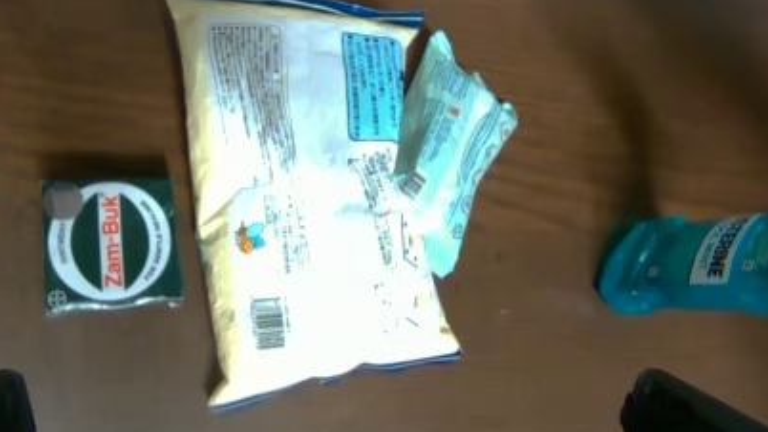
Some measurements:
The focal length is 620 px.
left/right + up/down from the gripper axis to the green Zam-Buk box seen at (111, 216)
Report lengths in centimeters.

It's 10.0 centimeters to the left and 6.9 centimeters down in the gripper's frame.

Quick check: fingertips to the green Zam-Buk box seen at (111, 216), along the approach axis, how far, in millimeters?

Roughly 187 millimeters.

